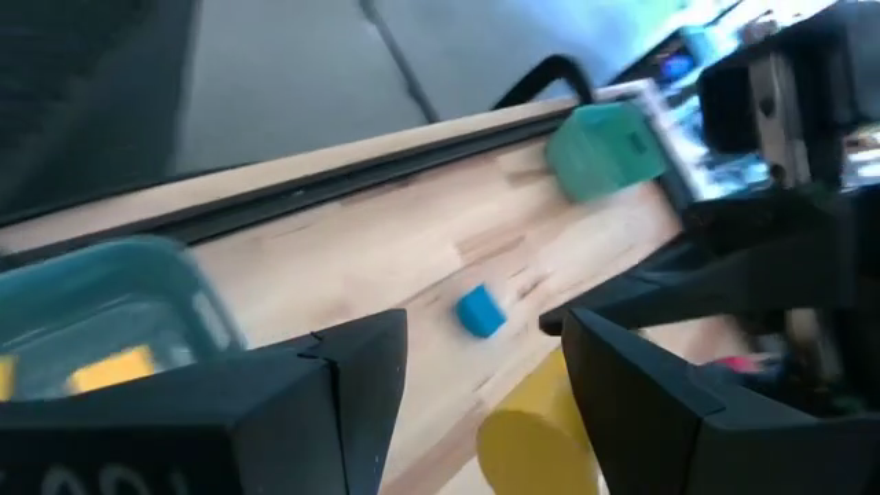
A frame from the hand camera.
| range to the small blue block from gripper tips (inches) | 10.4 |
